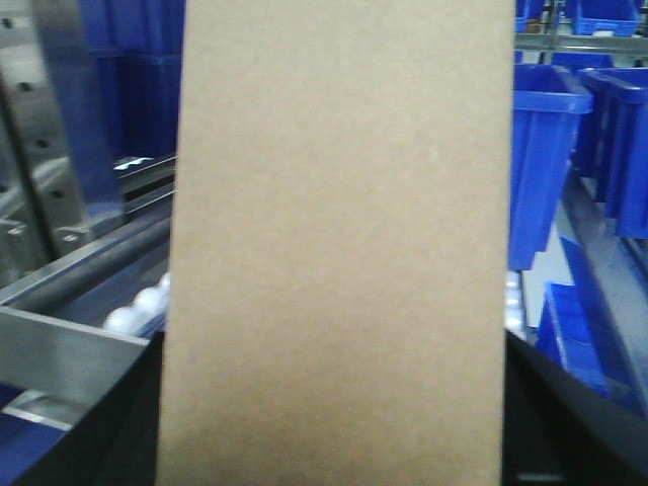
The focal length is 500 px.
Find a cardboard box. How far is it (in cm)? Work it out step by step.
Position in the image: (340, 243)
Edges: (172, 237), (507, 248)
Span in pixels = sqrt((507 - 172)^2 + (248 - 237)^2) = 335 px
Real span: about 5.7 cm
Distance from the camera = focal length * real span / span in pixels = 500 * 5.7 / 335 = 8.5 cm
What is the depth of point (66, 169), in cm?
45.3
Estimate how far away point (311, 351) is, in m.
0.084
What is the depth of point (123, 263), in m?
0.508
